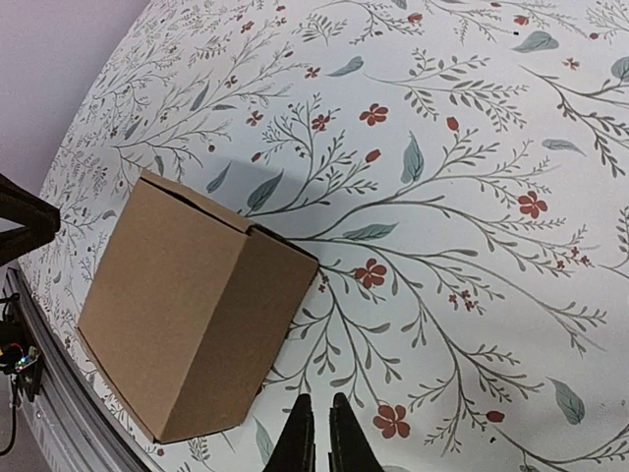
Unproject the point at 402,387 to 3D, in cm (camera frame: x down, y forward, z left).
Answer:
(7.2, 14.2, -4.0)

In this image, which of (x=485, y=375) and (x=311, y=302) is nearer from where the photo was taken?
(x=485, y=375)

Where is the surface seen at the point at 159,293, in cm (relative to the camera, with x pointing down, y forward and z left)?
(2.7, 13.9, 7.1)

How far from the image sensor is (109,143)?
13.65 inches

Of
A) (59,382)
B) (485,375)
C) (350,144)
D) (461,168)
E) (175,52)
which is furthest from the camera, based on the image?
(175,52)

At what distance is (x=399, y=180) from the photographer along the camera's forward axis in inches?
6.81

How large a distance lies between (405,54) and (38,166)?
63.0 cm

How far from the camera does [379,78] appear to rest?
0.199 m

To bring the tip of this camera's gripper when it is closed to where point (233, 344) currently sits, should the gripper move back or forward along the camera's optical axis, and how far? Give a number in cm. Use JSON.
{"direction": "forward", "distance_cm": 4.5}

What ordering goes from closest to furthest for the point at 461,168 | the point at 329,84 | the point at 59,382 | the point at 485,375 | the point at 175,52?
1. the point at 485,375
2. the point at 461,168
3. the point at 329,84
4. the point at 59,382
5. the point at 175,52

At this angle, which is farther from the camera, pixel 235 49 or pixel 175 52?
pixel 175 52

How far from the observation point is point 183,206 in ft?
0.488

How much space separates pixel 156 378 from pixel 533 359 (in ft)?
0.544

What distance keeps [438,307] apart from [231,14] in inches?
14.38

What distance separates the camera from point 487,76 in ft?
0.546

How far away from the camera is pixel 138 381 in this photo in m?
0.131

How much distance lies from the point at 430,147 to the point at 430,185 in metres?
0.023

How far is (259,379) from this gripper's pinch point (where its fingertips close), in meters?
0.083

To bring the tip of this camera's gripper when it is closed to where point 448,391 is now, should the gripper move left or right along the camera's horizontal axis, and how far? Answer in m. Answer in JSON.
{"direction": "right", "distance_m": 0.059}

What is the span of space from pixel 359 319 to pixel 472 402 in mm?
69

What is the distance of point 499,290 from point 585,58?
0.157 m

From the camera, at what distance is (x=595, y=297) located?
4.46 inches

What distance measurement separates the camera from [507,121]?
154 mm

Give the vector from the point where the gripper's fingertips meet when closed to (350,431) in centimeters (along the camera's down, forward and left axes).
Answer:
(-0.6, -2.3, -0.7)

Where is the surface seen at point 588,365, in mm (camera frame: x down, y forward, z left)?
(58, 106, -121)

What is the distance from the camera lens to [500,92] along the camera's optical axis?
0.526 feet

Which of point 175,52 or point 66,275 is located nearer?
point 66,275
